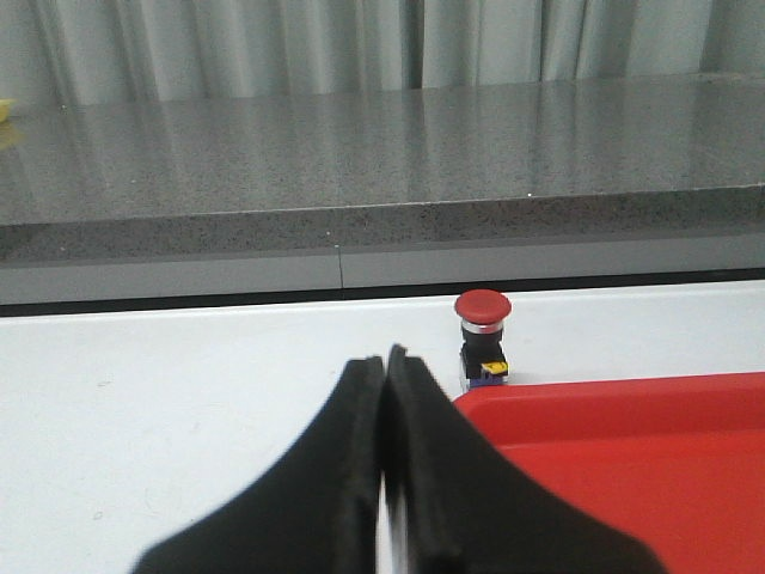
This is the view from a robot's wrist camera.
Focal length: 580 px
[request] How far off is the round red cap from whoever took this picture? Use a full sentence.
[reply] The z-distance from the camera to the round red cap is 39.7 centimetres.
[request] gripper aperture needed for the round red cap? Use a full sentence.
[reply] The round red cap is roughly 3.7 centimetres across.
